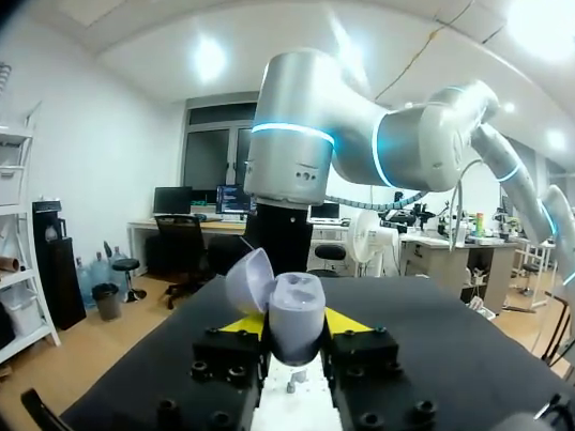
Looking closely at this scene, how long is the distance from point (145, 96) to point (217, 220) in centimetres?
196.4

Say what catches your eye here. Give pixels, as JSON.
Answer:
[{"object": "case", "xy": [296, 311]}]

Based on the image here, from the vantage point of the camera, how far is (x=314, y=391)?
8.14 inches

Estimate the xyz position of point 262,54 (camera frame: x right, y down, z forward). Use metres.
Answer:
(-0.263, -1.649, 1.856)

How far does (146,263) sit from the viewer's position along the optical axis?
8.123ft

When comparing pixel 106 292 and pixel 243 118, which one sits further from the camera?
pixel 243 118

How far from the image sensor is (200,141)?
10.065 feet

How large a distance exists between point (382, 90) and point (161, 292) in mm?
3517

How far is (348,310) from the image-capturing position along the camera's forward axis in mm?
443

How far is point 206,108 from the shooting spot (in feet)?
9.869

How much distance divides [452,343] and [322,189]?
0.349 meters

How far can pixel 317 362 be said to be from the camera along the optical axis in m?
0.268

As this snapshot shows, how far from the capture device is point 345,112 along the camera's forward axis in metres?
0.232

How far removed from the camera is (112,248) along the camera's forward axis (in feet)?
6.255

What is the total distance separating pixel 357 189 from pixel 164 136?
108.70 inches

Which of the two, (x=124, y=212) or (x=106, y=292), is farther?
(x=124, y=212)

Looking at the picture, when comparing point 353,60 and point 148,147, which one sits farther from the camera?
point 148,147

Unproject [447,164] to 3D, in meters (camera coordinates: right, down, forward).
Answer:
(0.171, -0.058, 0.194)
